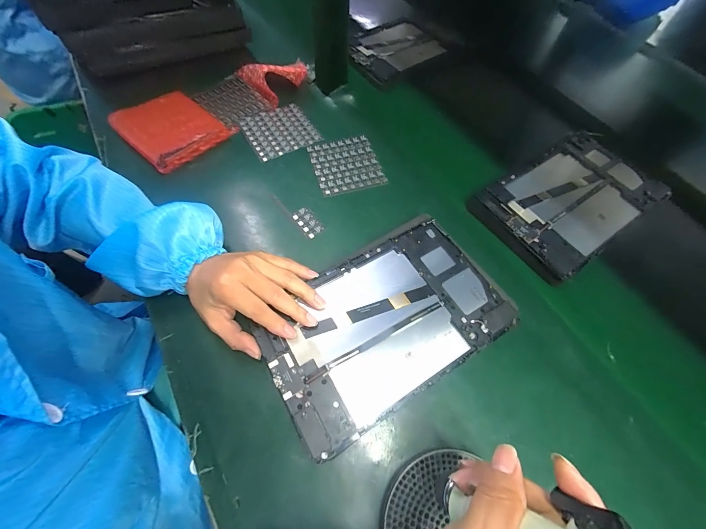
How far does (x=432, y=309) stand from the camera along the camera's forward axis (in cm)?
30.7

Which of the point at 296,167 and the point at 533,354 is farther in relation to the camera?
the point at 296,167

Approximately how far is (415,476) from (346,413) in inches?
3.14

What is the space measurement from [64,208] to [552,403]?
0.528 metres

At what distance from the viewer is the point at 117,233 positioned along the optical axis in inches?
11.69

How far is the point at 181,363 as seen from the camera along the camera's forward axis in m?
0.303

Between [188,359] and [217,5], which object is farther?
[217,5]

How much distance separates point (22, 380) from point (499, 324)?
0.379 meters

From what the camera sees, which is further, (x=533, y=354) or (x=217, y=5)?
(x=217, y=5)

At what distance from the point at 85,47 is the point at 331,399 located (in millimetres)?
553

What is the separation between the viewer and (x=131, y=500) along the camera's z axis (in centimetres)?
26.4

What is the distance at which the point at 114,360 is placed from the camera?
336 mm

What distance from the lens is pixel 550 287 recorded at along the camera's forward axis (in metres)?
0.362

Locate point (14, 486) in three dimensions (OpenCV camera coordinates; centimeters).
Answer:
(-22.1, 14.5, 19.5)

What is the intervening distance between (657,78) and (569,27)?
0.252 m

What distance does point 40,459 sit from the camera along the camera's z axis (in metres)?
0.215

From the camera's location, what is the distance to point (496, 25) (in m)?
0.905

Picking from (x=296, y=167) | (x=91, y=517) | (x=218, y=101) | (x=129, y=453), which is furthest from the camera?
(x=218, y=101)

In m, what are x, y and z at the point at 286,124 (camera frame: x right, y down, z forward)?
(-0.104, -0.221, 0.473)

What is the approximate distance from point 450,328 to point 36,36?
1164 millimetres

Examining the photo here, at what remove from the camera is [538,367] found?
1.037 ft

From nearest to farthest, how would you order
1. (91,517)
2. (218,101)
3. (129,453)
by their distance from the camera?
1. (91,517)
2. (129,453)
3. (218,101)

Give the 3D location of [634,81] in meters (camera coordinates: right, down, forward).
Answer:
(0.616, -0.401, 0.654)
